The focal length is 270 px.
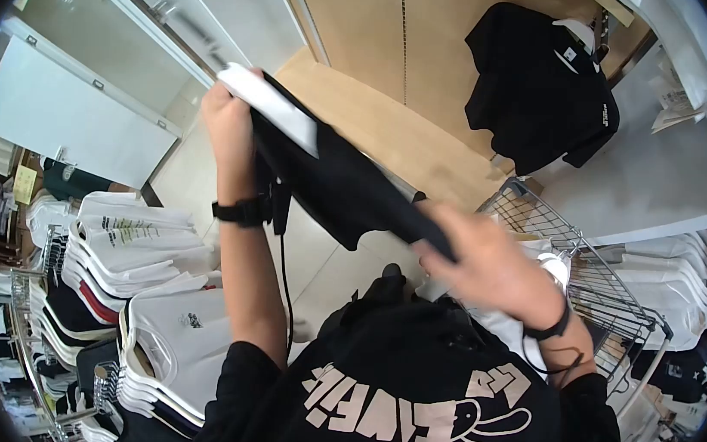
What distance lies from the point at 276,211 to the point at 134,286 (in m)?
0.725

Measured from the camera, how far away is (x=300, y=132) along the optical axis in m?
0.200

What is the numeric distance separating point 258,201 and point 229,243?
6.6 centimetres

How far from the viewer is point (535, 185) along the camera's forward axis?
130.6 cm

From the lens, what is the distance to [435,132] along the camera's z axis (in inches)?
53.58

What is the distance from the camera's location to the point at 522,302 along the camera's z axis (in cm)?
18.6

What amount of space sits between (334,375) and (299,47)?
1.921 m

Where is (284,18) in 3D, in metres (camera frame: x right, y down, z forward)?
(-0.440, -1.270, 1.256)

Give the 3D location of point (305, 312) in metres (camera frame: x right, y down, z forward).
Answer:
(-0.291, 0.551, 1.515)

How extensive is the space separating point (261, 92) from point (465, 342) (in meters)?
0.364

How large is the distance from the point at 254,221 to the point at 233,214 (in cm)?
3.2

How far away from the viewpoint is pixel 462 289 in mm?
199

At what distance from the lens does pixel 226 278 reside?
0.309 metres

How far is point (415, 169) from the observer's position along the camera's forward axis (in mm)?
1330

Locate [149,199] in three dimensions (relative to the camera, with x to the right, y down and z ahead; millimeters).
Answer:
(-1882, -193, 1901)

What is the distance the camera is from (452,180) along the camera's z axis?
4.494 feet

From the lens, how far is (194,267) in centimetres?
98.0

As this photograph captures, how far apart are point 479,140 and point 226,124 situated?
4.469ft
